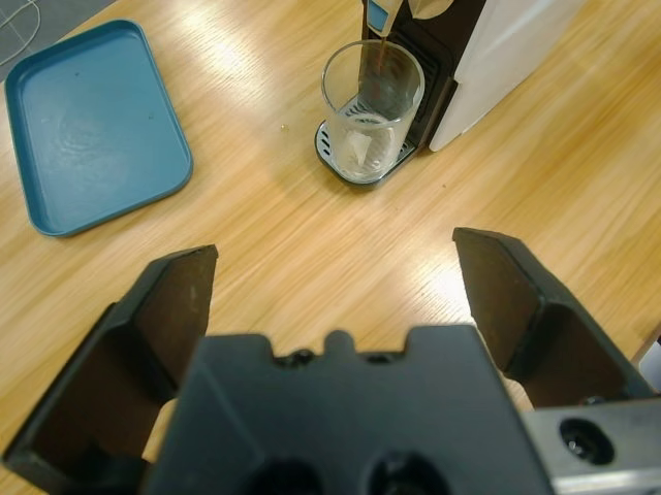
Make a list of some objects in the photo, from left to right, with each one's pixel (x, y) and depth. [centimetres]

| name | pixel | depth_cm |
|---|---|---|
| blue tray | [98, 137] | 32.6 |
| clear glass cup | [373, 91] | 27.5 |
| coffee machine | [470, 54] | 19.2 |

